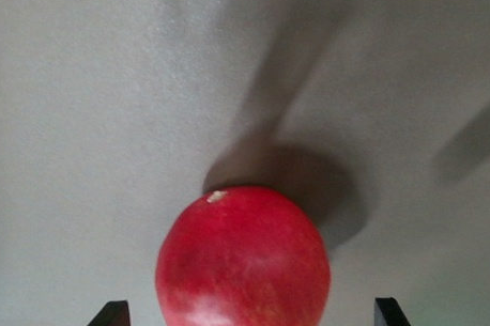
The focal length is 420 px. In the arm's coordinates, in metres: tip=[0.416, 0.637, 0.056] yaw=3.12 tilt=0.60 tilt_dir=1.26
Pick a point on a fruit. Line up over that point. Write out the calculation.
Fruit: pixel (243, 278)
Where the gripper would land: (253, 307)
Offset right in the picture ~ -0.002 m
Offset up in the picture ~ 0.023 m
Picture right, in the arm's axes = (cos(yaw), sin(yaw)) = (cos(3.12), sin(3.12)) = (-1.000, 0.022)
Picture up, in the arm's axes = (-sin(yaw), cos(yaw)) = (-0.022, -1.000)
Move = offset right * picture right + offset up * picture up = -0.002 * (-1.000, 0.022) + 0.023 * (-0.022, -1.000) = (0.001, -0.023) m
New position = tip + move = (0.416, 0.637) + (0.001, -0.023) = (0.417, 0.614) m
Distance to move = sqrt(0.001**2 + (-0.023)**2) = 0.023 m
Lined up already (within 0.02 m)? 0.023 >= 0.02, so no
